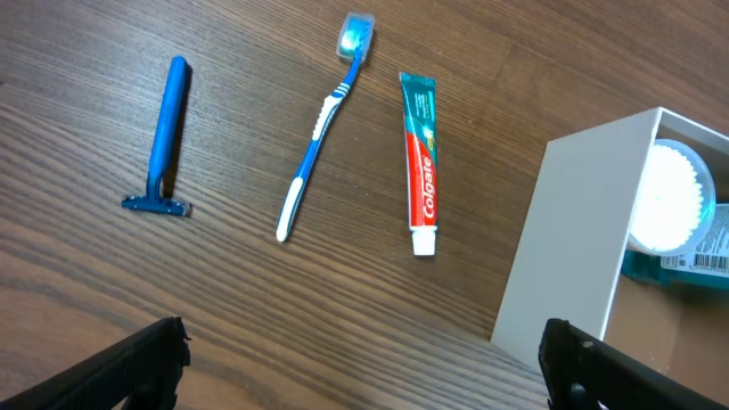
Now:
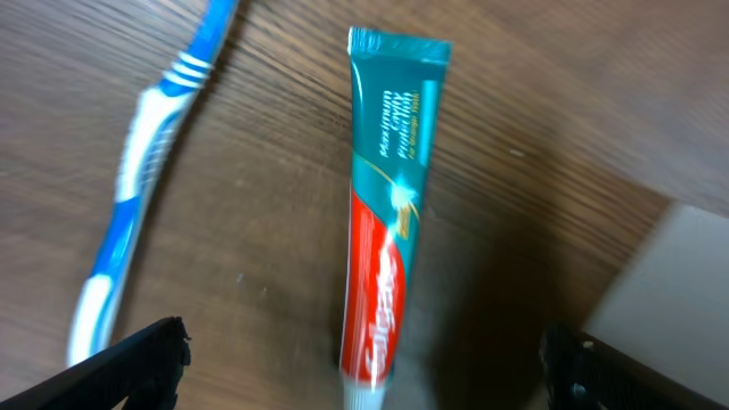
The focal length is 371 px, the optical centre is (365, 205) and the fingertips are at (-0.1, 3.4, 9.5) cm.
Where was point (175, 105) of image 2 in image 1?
[337, 101]
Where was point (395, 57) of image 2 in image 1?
[416, 83]
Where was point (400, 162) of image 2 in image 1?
[424, 119]
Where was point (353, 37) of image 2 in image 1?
[401, 75]
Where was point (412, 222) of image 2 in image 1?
[433, 143]
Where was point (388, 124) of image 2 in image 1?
[418, 105]
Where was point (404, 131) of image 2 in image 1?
[424, 108]
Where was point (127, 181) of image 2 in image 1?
[316, 132]
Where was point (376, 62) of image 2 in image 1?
[409, 84]
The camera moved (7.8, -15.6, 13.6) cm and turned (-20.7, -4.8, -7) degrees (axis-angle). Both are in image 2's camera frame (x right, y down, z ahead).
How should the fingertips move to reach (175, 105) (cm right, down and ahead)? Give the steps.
In image 1: (337, 101)
Lens distortion: small
Without the rotation = (337, 101) rotated by (20.7, 4.8, 7) degrees = (391, -69)
Disparity in x = 391 - 175 = 216 px
Pixels from centre = 391 - 365 = 26 px
Depth = (focal length * move right - pixels from centre * move ahead) / disparity = (371 * 7.8 - 26 * 13.6) / 216 = (2893.8 - 353.6) / 216 = 2540.2 / 216 = 11.8 cm
Right of the camera = (x - centre x) * depth / focal length = (175 - 365) * 11.8 / 371 = -6.0 cm
Down from the camera = (y - centre y) * depth / focal length = (105 - 205) * 11.8 / 371 = -3.2 cm
From the fingertips = (right, down, depth) - fingertips = (-6.0, -3.2, 11.8) - (-0.1, 3.4, 9.5) = (-5.9, -6.6, 2.3) cm
Between the fingers? no
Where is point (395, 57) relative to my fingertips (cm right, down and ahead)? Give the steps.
In image 1: (416, 83)
Lens distortion: small
Without the rotation = (416, 83) rotated by (20.7, 4.8, 7) degrees = (491, -87)
Disparity in y = -87 - 57 = -144 px
Pixels from centre = -87 - 205 = -292 px
Depth = (focal length * move down - pixels from centre * move ahead) / disparity = (371 * (-15.6) - (-292) * 13.6) / (-144) = (-5787.6 - (-3971.2)) / (-144) = -1816.4 / (-144) = 12.6 cm
Right of the camera = (x - centre x) * depth / focal length = (395 - 365) * 12.6 / 371 = 1.0 cm
Down from the camera = (y - centre y) * depth / focal length = (57 - 205) * 12.6 / 371 = -5.0 cm
From the fingertips = (right, down, depth) - fingertips = (1.0, -5.0, 12.6) - (-0.1, 3.4, 9.5) = (1.1, -8.4, 3.1) cm
Between the fingers? no
